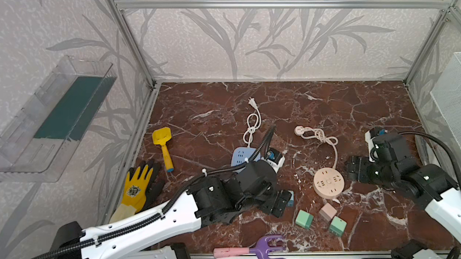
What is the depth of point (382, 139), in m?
0.601
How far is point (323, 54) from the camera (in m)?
1.182
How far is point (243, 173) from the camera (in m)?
0.545
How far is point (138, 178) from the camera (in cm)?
92.0
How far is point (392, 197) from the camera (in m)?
0.898
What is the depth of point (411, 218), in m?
0.857
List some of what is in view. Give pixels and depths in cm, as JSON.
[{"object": "yellow toy shovel", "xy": [161, 136], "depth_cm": 102.8}, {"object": "green sponge in bin", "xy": [74, 112], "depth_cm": 65.4}, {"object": "purple pink toy rake", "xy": [262, 249], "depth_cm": 78.2}, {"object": "white power cord with plug", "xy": [254, 120], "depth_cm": 109.5}]
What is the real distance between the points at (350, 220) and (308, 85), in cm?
59.8
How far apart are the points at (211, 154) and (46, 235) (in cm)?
49.5
